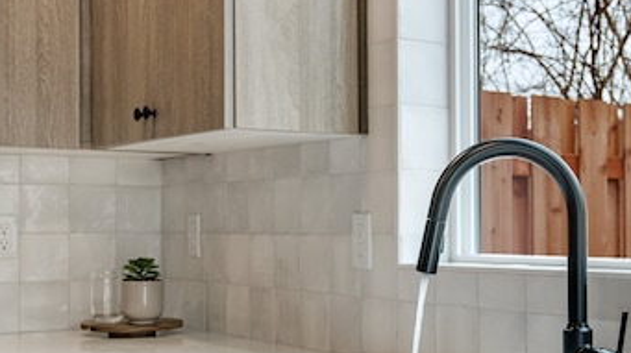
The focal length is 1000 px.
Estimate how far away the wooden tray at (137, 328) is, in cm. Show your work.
Edge pixels: (80, 328), (183, 326)
Real span: about 26.8 cm
Span in pixels = sqrt((183 - 80)^2 + (328 - 326)^2) = 103 px
Depth = focal length * real span / span in pixels = 1000 * 26.8 / 103 = 260.2 cm
